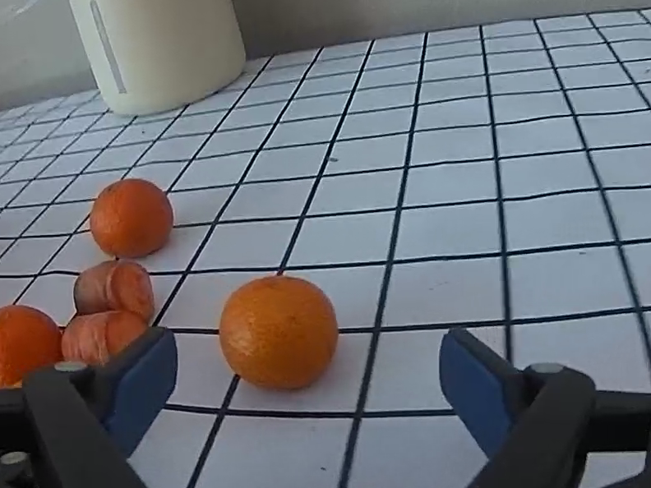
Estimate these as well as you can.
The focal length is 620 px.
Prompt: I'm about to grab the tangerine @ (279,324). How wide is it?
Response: About 3.9 centimetres.

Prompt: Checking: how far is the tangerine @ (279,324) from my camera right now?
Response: About 18.8 centimetres.

